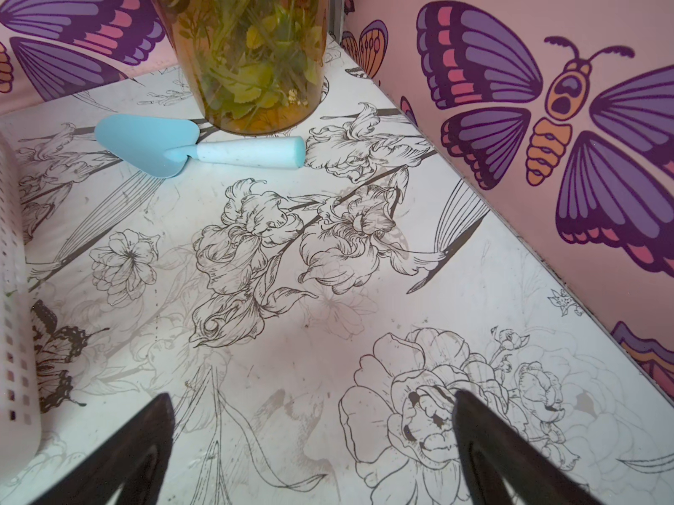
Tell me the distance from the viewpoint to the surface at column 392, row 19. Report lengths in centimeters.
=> 33.4 centimeters
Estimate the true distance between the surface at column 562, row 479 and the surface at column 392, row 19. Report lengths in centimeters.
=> 40.2 centimeters
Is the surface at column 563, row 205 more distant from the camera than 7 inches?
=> Yep
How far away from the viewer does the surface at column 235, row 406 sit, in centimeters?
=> 17.7 centimeters
